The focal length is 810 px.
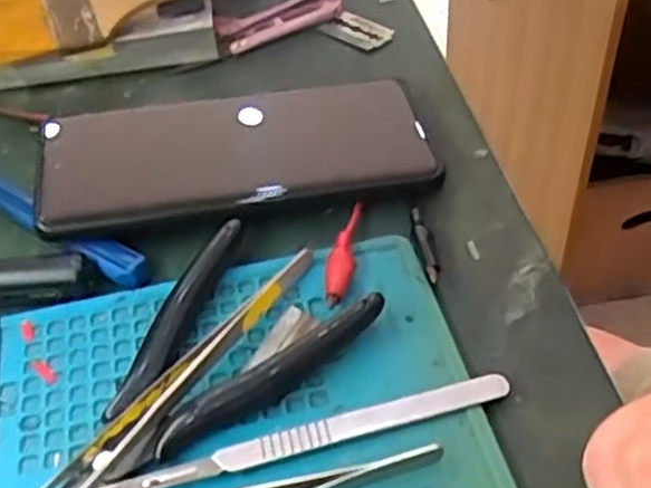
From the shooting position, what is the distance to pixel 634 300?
1.27 meters

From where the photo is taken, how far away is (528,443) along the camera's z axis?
0.26m

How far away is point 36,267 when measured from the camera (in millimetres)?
310

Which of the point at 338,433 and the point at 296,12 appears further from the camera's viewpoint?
the point at 296,12

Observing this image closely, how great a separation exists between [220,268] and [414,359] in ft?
0.28

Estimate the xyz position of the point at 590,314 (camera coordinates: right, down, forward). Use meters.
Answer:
(0.420, 0.112, 1.285)

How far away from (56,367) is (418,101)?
20.0 cm

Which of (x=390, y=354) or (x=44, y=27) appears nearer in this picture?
(x=390, y=354)

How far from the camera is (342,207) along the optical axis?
33.3 cm

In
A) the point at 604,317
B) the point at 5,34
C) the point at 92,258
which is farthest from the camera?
the point at 604,317

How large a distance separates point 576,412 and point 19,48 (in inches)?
11.65

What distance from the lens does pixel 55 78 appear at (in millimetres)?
417

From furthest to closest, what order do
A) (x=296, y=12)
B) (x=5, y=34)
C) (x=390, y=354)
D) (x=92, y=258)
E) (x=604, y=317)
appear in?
(x=604, y=317) > (x=296, y=12) > (x=5, y=34) > (x=92, y=258) > (x=390, y=354)

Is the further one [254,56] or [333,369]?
[254,56]

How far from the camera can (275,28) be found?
0.43 meters

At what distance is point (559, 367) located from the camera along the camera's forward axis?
10.96 inches

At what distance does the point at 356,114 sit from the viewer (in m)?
0.38

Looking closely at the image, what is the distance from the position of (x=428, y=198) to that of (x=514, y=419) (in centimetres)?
10.9

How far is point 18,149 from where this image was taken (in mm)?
383

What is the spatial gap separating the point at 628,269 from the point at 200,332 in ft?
3.48

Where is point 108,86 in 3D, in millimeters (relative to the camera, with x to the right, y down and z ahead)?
(-110, -80, 414)

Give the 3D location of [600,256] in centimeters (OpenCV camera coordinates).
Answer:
(41.2, 1.9, 121.5)

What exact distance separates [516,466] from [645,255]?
3.418 ft
